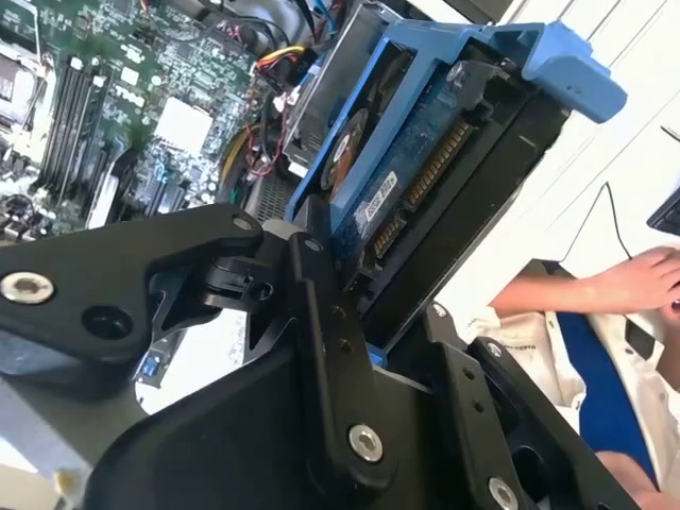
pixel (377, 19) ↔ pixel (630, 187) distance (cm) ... 54.3
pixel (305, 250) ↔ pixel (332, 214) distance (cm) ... 4.0
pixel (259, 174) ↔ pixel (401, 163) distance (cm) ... 30.6
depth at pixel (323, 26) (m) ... 0.297
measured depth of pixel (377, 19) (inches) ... 10.2
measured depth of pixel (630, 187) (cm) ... 61.5
